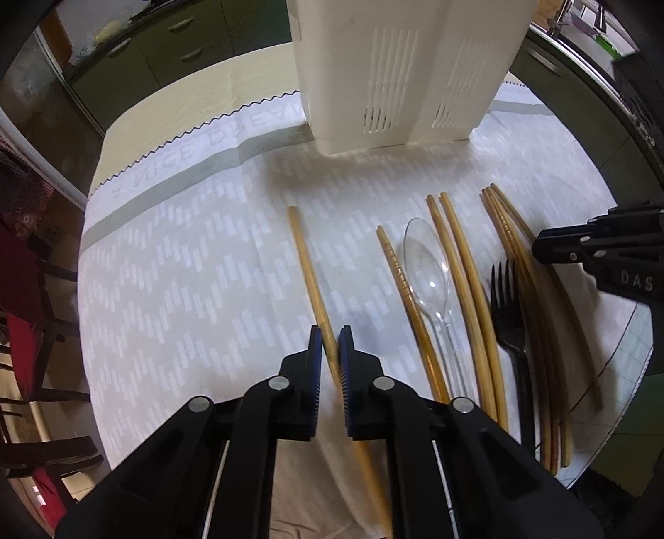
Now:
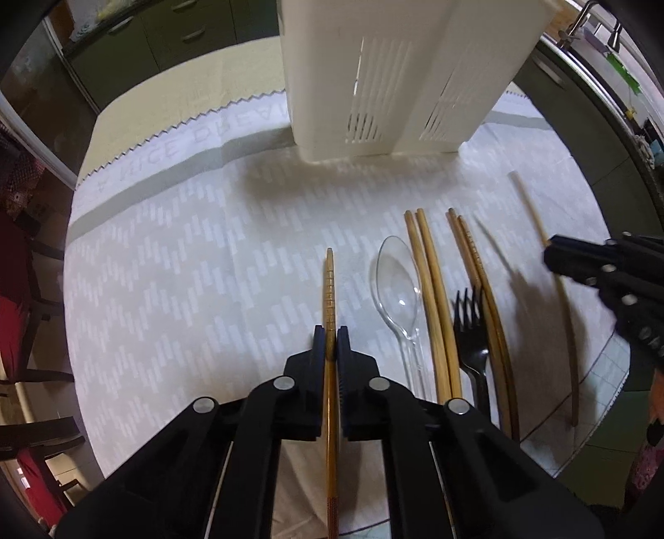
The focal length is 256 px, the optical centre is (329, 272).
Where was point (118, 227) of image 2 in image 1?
[135, 230]
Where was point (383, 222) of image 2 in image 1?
[407, 207]
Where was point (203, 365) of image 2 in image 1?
[230, 362]
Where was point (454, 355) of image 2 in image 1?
[491, 335]
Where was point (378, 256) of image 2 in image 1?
[404, 241]
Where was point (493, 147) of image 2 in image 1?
[501, 133]
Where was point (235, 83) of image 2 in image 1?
[246, 89]
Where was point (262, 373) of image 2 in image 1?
hidden
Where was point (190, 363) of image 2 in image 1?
[216, 362]
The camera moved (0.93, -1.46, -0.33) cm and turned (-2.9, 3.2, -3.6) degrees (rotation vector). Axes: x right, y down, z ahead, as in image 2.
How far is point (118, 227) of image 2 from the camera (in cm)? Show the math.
Match in image 1: (135, 230)
Lens distortion: too large to triangulate
Depth by eye ≈ 14.8 cm
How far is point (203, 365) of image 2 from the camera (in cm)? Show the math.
Match in image 1: (230, 362)
Lens distortion: too large to triangulate
Depth by eye ≈ 13.0 cm
